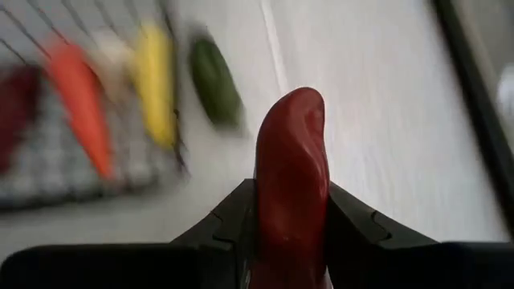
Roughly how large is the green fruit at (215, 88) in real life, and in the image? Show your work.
True size ≈ 9.4 cm
Opposite edges: (196, 39), (230, 125)
Size in pixels = √((230 − 196)² + (125 − 39)²) = 92 px
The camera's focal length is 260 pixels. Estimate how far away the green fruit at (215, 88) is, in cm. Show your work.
Distance from the camera = focal length × true size ÷ size in pixels = 260 × 9.4 ÷ 92 = 26.6 cm
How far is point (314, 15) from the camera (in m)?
0.318
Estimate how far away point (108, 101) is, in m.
0.276
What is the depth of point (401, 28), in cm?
32.2
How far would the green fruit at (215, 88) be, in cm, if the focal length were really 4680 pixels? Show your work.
Distance from the camera = focal length × true size ÷ size in pixels = 4680 × 9.4 ÷ 92 = 478.2 cm
